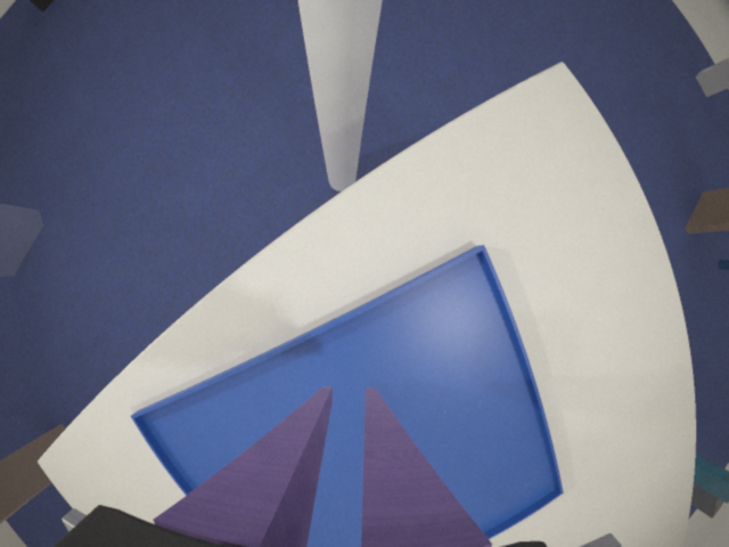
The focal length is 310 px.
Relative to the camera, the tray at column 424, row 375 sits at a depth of 8.5 in.
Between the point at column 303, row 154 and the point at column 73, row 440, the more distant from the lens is the point at column 303, row 154.
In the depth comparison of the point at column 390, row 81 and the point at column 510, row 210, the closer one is the point at column 510, row 210.
